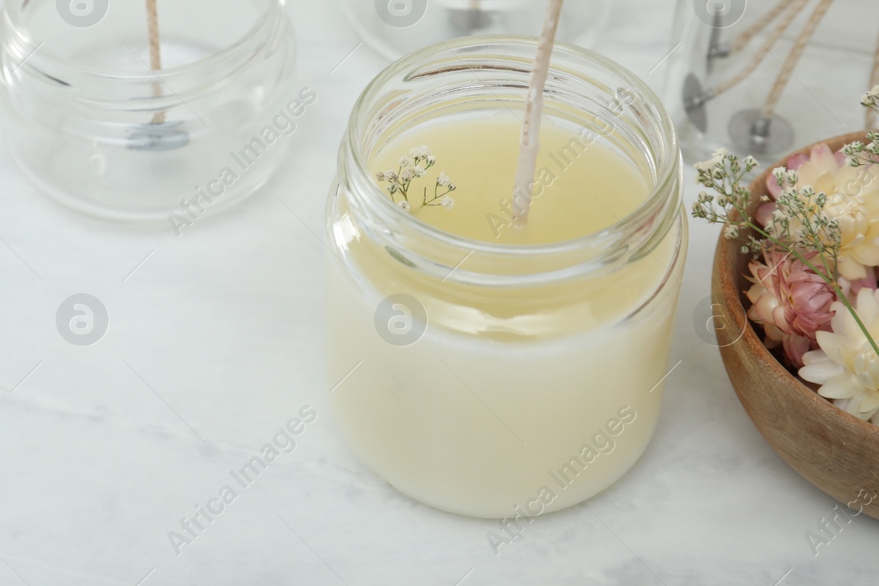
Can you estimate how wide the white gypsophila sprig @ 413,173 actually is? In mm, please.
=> 14 millimetres
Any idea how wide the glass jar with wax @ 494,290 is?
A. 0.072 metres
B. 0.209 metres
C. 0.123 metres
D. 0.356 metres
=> A
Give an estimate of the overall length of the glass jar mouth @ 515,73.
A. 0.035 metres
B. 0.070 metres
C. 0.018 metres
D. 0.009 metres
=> B
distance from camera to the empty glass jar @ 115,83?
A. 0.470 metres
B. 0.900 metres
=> A
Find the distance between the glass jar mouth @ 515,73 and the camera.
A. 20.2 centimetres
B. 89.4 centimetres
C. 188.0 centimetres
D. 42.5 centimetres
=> D
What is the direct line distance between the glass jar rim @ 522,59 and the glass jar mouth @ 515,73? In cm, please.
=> 0.5 centimetres
